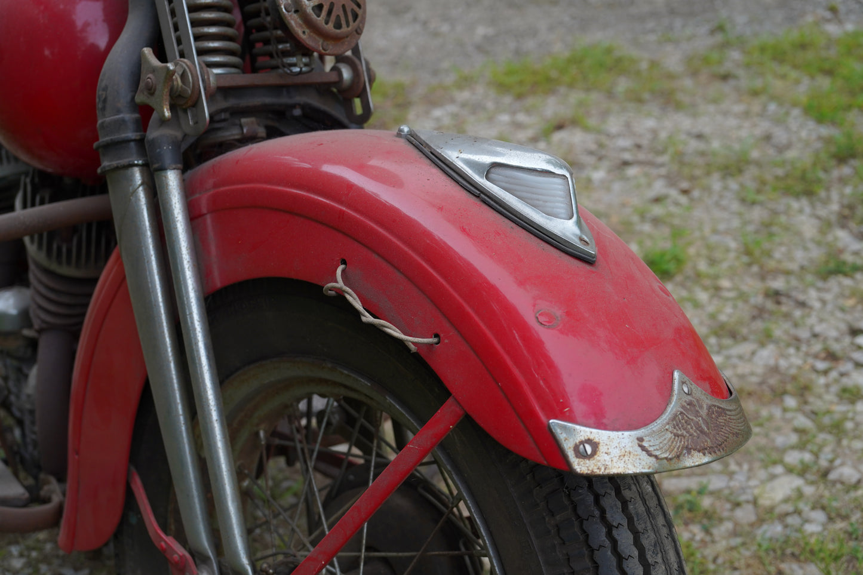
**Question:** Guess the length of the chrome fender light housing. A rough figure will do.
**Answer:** 9 inches

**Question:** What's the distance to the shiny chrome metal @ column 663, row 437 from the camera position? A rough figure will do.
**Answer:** 40 inches

